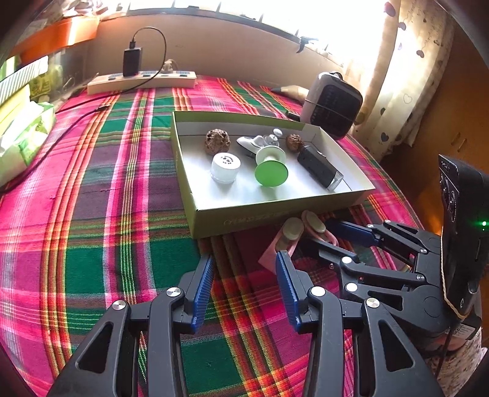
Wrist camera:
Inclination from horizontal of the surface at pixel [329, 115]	88°
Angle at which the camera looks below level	46°
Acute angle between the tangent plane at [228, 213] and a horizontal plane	89°
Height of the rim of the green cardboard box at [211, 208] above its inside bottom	4 cm
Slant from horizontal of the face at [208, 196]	0°
